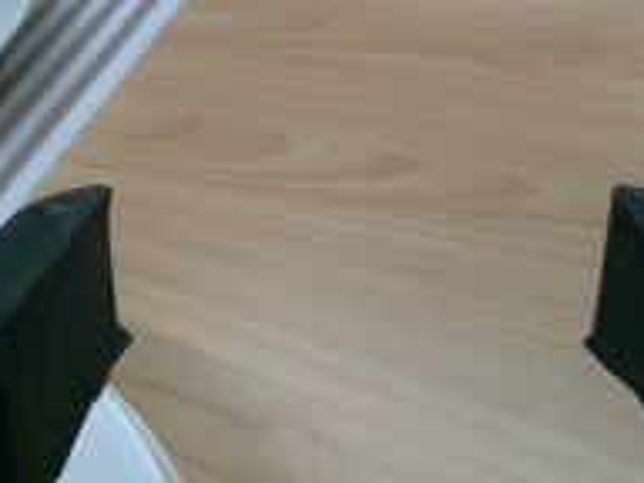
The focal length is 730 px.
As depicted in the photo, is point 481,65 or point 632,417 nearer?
point 632,417

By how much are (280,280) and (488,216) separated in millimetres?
65

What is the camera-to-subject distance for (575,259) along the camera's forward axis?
0.200m

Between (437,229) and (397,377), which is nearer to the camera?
(397,377)

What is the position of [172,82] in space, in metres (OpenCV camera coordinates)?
(-0.063, -0.067, 0.301)

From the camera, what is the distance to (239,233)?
241 millimetres

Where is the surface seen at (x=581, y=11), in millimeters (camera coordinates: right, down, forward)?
(92, -81, 255)

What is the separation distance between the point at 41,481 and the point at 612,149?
7.44 inches

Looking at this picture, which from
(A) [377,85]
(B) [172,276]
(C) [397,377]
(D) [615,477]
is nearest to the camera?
(D) [615,477]

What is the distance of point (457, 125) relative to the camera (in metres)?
0.240

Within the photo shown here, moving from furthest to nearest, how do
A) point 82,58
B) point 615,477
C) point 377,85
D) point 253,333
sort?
point 82,58
point 377,85
point 253,333
point 615,477

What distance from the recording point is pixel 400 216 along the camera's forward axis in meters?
0.226

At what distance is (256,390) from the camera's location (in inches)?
8.09

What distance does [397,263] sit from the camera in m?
0.216

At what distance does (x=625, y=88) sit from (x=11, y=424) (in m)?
0.213

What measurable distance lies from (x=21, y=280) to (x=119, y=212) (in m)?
0.196

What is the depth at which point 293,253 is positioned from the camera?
230 mm

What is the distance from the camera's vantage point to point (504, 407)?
183 mm

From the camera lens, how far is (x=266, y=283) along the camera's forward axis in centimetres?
22.6

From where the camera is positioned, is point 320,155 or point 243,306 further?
point 320,155

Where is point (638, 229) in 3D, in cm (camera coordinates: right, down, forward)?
(3.7, -0.2, 8.8)
